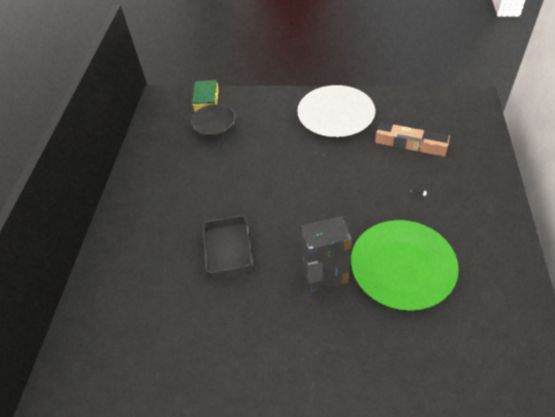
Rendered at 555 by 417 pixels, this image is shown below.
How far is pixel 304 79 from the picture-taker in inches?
103.71

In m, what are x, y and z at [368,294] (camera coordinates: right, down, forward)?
(0.193, 0.182, 1.065)

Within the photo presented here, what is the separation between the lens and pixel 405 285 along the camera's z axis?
109.1 cm

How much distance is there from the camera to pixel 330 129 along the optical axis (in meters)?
1.411

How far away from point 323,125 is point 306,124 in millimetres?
51

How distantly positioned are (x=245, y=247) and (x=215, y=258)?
0.074 meters

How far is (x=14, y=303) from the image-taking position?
978 millimetres

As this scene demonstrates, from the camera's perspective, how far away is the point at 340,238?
3.220 ft

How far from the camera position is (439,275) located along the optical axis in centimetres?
109.5

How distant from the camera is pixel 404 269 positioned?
1.115 meters

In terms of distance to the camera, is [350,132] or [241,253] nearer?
[241,253]

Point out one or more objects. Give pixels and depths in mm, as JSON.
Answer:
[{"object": "bowl", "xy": [213, 120], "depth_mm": 1468}, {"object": "sponge", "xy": [204, 94], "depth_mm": 1499}, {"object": "plate", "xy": [404, 264], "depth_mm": 1123}, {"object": "box", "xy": [326, 253], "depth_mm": 998}]

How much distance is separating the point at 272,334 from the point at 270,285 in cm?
11.7

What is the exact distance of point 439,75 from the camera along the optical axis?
2581 mm

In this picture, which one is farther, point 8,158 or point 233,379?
point 8,158

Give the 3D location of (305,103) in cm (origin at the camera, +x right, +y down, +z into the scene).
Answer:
(8.3, -30.4, 146.5)

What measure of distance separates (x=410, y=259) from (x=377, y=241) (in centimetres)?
8.5

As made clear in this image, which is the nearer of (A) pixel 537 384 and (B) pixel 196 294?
(A) pixel 537 384
